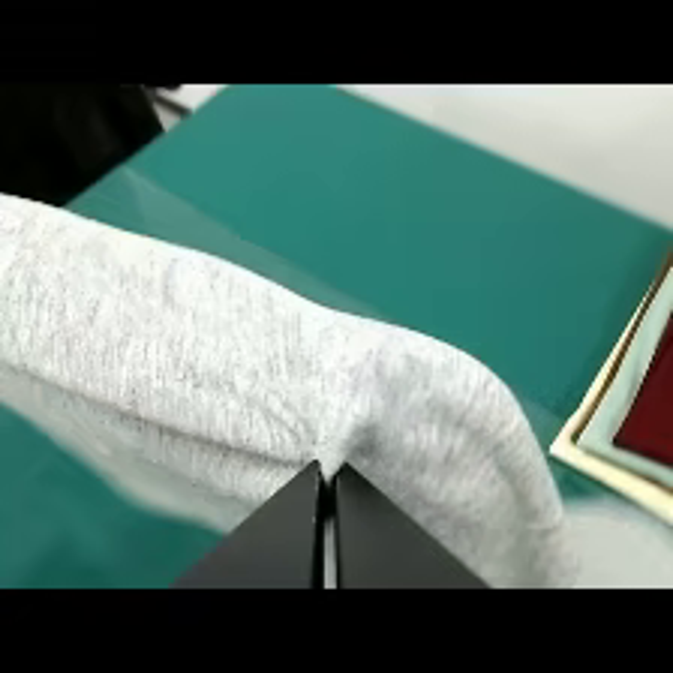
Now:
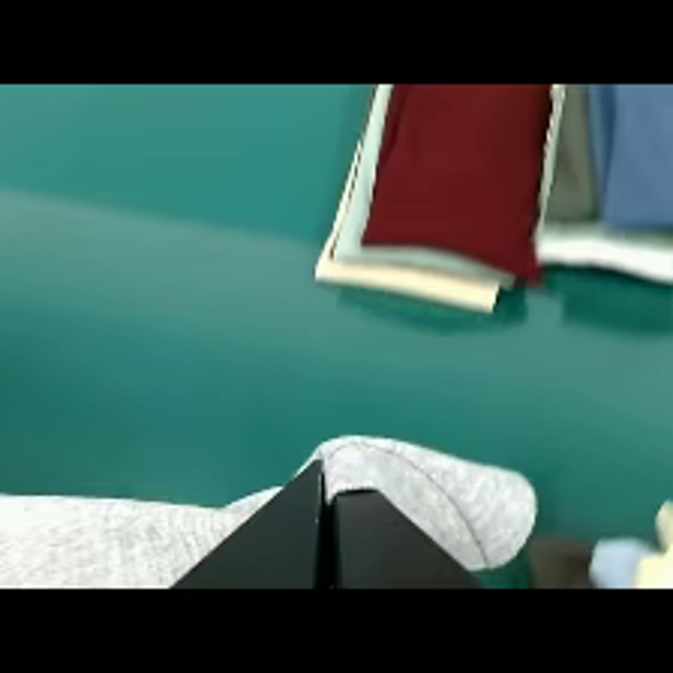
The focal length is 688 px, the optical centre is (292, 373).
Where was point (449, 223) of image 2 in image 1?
out of view
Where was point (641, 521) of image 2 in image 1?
out of view
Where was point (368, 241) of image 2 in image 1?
[620, 441]
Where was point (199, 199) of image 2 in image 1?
[448, 330]
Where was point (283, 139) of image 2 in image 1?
[553, 295]
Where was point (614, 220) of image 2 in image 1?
out of view
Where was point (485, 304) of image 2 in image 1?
out of view
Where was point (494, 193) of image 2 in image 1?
out of view
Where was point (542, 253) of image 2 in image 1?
out of view
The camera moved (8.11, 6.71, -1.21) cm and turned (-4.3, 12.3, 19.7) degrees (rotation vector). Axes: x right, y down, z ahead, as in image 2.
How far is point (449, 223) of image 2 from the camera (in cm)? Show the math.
In image 1: out of view, so can't triangulate
Depth by eye ~ 69.9 cm
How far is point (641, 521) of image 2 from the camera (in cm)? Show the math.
In image 1: out of view, so can't triangulate
Depth by eye ~ 57.8 cm
